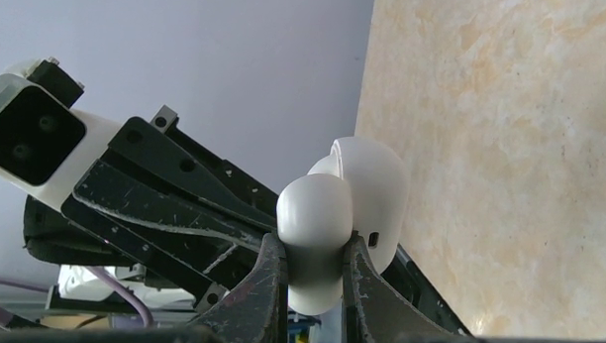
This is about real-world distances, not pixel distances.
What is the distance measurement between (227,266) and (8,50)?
66.2cm

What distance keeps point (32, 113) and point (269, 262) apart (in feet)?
0.554

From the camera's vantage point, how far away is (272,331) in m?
0.072

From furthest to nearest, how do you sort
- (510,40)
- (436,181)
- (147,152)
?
(436,181), (510,40), (147,152)

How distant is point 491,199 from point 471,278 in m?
0.071

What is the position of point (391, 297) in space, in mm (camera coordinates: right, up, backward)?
(19, -27, -89)

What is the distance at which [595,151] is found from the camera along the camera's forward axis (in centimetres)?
24.0

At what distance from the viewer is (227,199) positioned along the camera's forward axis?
0.199 meters

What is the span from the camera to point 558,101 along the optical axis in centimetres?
27.2

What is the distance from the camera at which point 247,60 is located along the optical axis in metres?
0.737

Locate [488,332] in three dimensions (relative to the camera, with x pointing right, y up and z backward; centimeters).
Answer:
(14.8, -12.8, -32.5)

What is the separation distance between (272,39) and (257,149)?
0.192 m

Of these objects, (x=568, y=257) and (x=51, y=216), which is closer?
(x=568, y=257)

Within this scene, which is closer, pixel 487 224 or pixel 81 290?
pixel 487 224

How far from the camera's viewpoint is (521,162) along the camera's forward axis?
12.01 inches

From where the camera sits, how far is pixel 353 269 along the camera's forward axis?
0.351ft

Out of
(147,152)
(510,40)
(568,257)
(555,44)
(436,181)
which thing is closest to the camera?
(147,152)

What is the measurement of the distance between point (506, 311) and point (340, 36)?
1.835 ft

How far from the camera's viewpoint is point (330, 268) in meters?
0.108

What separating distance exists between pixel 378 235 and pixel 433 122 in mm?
326

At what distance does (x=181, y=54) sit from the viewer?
722mm

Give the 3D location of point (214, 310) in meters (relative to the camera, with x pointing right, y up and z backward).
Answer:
(-0.017, -0.027, -0.082)

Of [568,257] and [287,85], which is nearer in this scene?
[568,257]
